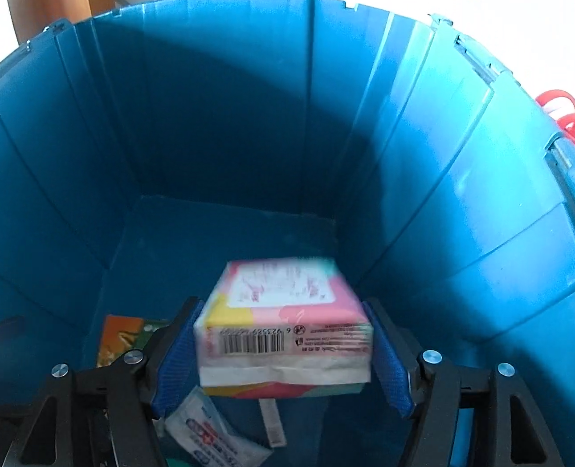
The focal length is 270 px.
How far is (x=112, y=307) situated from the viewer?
277mm

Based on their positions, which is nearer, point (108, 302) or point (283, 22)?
point (283, 22)

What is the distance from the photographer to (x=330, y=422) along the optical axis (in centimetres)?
21.9

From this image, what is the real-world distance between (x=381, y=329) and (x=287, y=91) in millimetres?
230

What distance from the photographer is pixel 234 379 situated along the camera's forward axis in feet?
0.314

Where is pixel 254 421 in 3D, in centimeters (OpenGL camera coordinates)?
(-3.3, -19.0, -22.8)

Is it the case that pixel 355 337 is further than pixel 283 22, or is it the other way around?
pixel 283 22

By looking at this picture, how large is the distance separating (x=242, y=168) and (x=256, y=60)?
0.444ft

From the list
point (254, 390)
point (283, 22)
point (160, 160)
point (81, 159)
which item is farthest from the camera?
point (160, 160)

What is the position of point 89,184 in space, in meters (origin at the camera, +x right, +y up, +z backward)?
(-0.244, 0.060, -0.270)

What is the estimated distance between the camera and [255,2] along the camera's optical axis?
0.169 metres

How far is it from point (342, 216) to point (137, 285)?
268 millimetres

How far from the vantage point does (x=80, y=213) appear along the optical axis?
10.29 inches

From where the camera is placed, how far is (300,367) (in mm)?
96

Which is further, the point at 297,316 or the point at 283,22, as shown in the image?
the point at 283,22

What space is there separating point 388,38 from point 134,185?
375mm

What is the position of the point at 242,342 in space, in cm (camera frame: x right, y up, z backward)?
(-1.7, -4.1, -9.7)

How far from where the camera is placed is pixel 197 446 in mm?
200

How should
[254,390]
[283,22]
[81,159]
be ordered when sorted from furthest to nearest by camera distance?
[81,159], [283,22], [254,390]

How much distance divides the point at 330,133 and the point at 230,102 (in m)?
0.110

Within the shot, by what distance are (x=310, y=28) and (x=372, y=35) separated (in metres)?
0.054

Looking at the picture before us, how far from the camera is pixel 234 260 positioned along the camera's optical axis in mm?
325

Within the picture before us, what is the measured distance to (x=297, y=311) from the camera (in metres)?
0.103
